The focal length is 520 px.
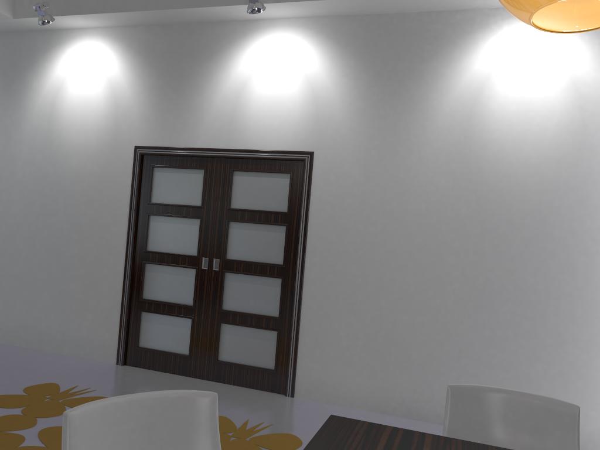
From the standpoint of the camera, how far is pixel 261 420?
375cm

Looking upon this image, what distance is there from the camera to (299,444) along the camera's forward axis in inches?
133

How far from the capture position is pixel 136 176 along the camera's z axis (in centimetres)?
487

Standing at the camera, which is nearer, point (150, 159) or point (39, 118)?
point (150, 159)

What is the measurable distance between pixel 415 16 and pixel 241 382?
3365 millimetres

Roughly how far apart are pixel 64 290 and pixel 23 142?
1.58 m

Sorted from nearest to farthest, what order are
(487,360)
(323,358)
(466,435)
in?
(466,435) → (487,360) → (323,358)

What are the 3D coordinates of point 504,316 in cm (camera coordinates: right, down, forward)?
(152, 68, 386)

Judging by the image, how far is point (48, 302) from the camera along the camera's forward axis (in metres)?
5.14

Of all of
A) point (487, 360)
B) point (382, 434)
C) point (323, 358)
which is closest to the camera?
point (382, 434)

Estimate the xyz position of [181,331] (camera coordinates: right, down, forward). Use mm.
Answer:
(-1072, 971, 4717)

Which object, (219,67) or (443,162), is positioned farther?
(219,67)

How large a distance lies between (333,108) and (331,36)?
1.99 ft

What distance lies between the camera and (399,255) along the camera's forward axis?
4.11m

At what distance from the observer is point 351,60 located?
168 inches

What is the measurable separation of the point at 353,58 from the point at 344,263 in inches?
66.5

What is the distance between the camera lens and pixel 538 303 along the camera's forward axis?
12.4 feet

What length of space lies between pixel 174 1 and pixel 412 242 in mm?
2875

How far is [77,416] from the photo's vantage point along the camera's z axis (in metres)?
1.55

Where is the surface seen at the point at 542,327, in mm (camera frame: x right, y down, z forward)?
(1765, 743, 3776)

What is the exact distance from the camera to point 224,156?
4.59 meters

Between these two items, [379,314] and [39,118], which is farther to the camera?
[39,118]

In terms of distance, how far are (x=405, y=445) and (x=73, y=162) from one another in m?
4.55
